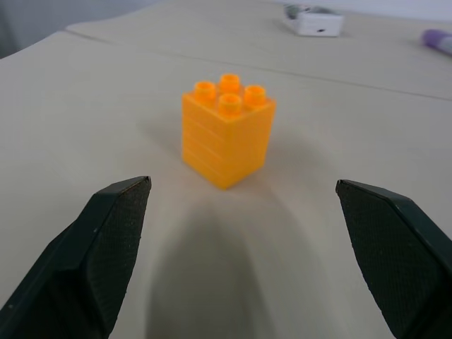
The orange cube: how wide? Use mm. Format: JSON
Answer: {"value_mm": 45}
Distance of the orange cube from the lens? Use mm. Format: JSON
Answer: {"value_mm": 120}
